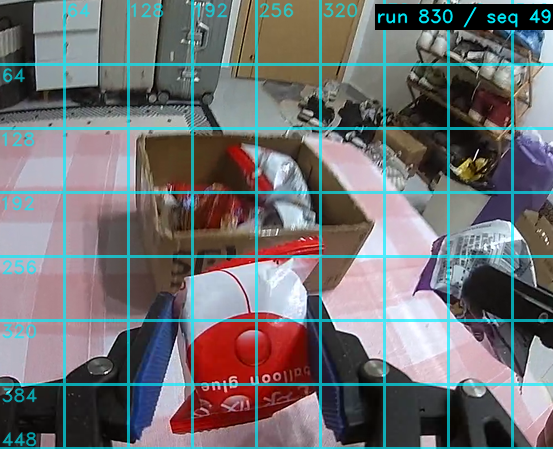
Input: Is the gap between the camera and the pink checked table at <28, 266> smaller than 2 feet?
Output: Yep
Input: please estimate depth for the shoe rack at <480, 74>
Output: Approx. 4.3 feet
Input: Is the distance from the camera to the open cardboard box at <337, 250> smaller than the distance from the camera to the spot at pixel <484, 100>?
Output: Yep
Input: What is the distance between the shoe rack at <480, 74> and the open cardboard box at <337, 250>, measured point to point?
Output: Approx. 5.1 feet
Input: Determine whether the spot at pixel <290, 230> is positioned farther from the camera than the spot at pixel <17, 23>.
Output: Nope
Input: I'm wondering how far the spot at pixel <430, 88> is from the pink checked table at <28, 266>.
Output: Approx. 6.3 feet
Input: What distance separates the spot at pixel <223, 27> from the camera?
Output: Approx. 5.1 feet
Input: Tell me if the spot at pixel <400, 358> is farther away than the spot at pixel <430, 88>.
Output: Nope
